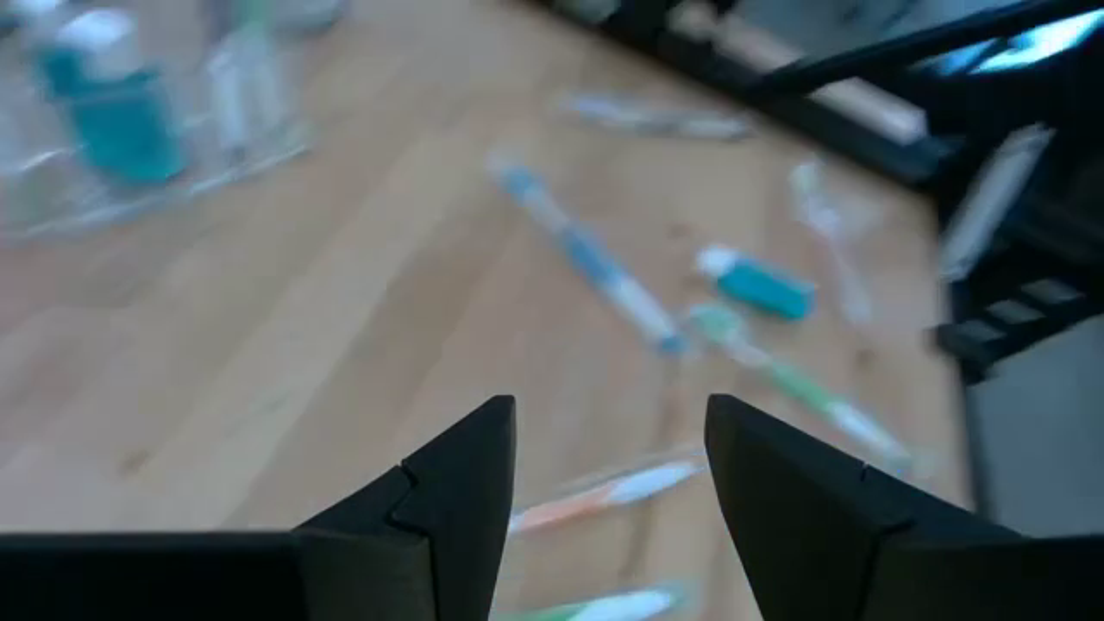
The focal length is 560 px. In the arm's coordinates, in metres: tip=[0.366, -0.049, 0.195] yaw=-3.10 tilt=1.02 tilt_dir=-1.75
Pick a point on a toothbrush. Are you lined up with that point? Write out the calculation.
Toothbrush: at (718, 325)
Going straight down, the gripper lands at: (444, 592)
Error right in the picture ≈ 0.172 m
Error up in the picture ≈ 0.180 m
Picture right, in the arm's axes = (cos(yaw), sin(yaw)) = (cos(-3.10), sin(-3.10)) = (-0.999, -0.042)
Picture up, in the arm's axes = (-sin(yaw), cos(yaw)) = (0.042, -0.999)
Move = error right · picture right + error up · picture up = 0.172 · (-0.999, -0.042) + 0.180 · (0.042, -0.999) = (-0.164, -0.187) m
Target = tip + move = (0.366, -0.049) + (-0.164, -0.187) = (0.202, -0.236) m
Length of the move = √((-0.164)² + (-0.187)²) = 0.249 m
Lined up (within 0.02 m)? 0.249 ≥ 0.02, so no
